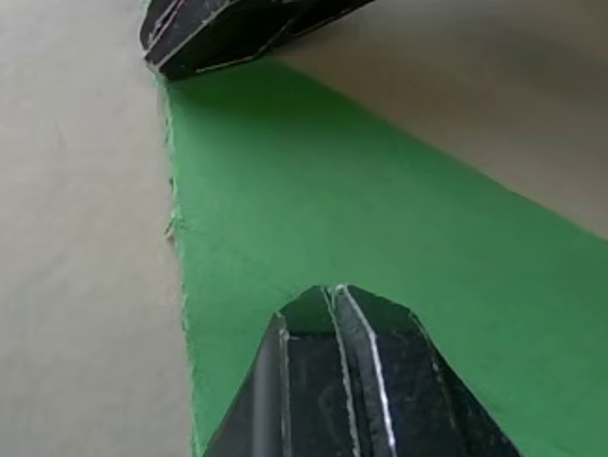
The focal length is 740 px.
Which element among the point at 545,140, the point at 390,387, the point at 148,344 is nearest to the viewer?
the point at 390,387

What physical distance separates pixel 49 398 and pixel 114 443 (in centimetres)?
1.1

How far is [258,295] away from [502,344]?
0.114 feet

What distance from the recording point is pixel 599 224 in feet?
0.392

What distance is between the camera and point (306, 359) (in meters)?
0.072

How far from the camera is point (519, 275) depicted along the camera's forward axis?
0.109m

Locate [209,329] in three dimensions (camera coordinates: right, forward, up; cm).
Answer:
(-1.3, 10.0, -1.4)

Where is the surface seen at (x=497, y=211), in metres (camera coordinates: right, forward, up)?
(0.030, 0.115, 0.003)

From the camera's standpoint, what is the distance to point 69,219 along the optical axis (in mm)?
108

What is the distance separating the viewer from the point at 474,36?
0.135 metres

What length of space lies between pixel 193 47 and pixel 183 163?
0.066 feet

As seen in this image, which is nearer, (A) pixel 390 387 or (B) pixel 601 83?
(A) pixel 390 387

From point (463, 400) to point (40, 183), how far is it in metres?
0.072

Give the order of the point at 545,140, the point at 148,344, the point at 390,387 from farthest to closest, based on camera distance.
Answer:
the point at 545,140, the point at 148,344, the point at 390,387

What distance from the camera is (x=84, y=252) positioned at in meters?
0.105

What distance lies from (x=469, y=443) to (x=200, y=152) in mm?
67

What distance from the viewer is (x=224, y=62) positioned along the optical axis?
0.415ft

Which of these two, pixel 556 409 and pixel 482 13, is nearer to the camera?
pixel 556 409

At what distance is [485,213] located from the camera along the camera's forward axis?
0.114m

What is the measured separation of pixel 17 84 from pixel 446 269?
75 millimetres

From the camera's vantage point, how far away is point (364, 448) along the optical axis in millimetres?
63

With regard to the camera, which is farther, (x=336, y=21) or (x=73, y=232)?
(x=336, y=21)

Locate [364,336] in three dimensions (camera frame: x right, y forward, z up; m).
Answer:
(0.006, 0.077, -0.011)
